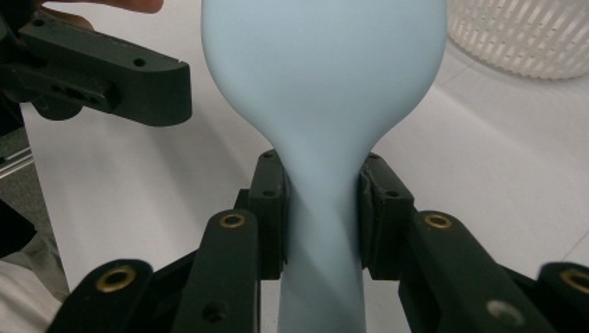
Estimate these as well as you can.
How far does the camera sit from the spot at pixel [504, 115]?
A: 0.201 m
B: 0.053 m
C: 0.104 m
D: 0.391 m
A
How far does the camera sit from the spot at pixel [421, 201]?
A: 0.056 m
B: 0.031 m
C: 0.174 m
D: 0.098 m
C
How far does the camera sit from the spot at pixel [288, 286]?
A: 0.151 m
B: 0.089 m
B
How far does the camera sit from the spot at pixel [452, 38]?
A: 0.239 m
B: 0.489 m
A
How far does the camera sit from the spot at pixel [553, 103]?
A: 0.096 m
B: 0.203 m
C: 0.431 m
B
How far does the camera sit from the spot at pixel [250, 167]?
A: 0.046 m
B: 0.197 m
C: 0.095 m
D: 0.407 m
B
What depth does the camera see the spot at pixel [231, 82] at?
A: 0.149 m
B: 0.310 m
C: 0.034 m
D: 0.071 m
D
